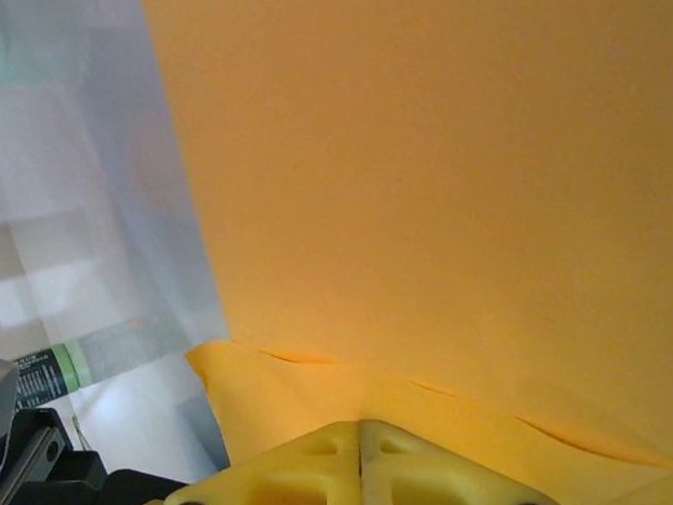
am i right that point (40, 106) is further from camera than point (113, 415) no
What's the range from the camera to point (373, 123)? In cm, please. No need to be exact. 7 centimetres
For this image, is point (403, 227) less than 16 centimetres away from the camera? yes
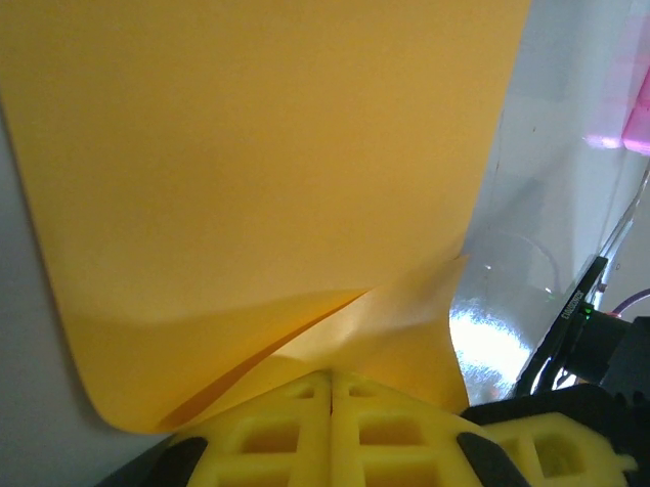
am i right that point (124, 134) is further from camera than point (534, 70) no
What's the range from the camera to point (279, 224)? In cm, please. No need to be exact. 7 centimetres
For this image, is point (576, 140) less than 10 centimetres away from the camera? no
